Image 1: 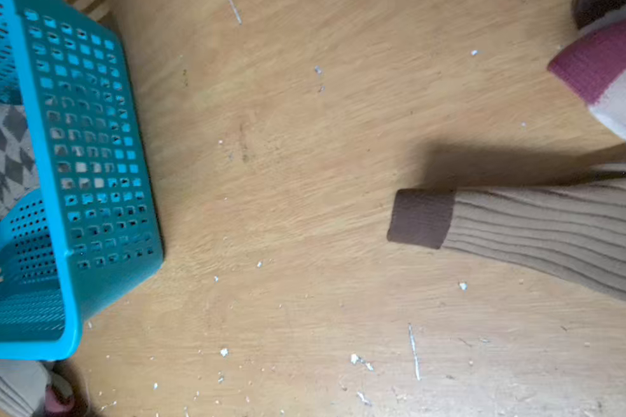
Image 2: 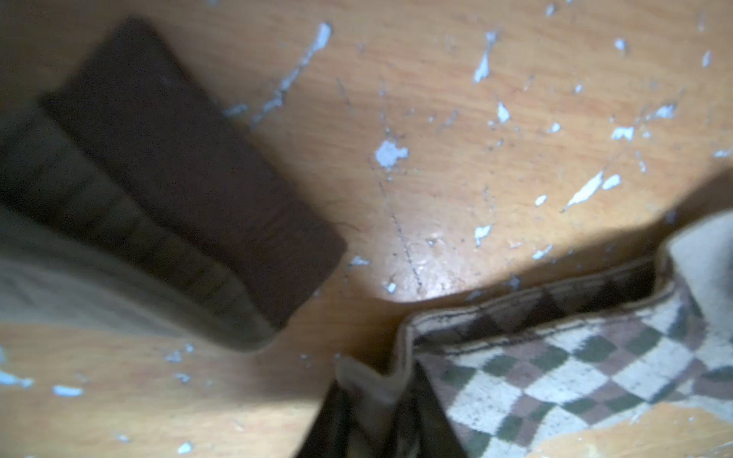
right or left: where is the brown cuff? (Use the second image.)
left
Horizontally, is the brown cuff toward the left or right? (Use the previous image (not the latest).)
right
